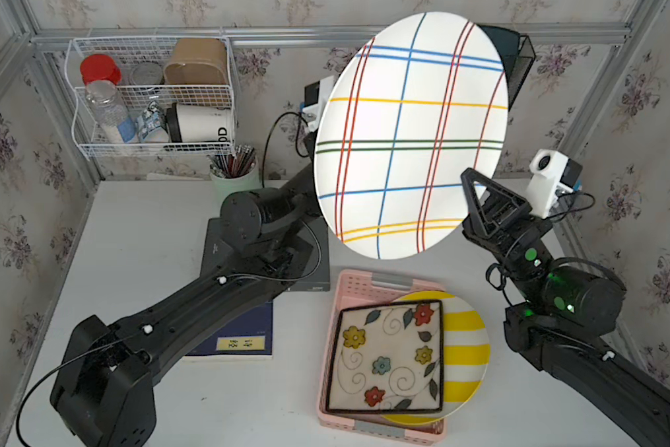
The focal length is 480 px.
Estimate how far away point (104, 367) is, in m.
0.507
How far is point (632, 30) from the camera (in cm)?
94.9
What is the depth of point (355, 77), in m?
0.427
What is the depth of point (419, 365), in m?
0.839
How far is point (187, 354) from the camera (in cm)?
50.6
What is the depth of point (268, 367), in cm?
91.9
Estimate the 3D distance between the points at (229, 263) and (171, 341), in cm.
11.8
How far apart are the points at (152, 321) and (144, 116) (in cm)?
58.3
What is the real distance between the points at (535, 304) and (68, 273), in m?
0.922
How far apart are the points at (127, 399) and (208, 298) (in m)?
0.128
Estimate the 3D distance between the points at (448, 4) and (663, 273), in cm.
66.6
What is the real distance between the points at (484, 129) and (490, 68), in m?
0.067
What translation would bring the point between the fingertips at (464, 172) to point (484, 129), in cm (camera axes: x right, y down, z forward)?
1.7, -4.6, -1.9
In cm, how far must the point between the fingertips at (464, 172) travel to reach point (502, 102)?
8.6
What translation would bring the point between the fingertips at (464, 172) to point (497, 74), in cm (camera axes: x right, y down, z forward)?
2.0, -10.0, -4.7
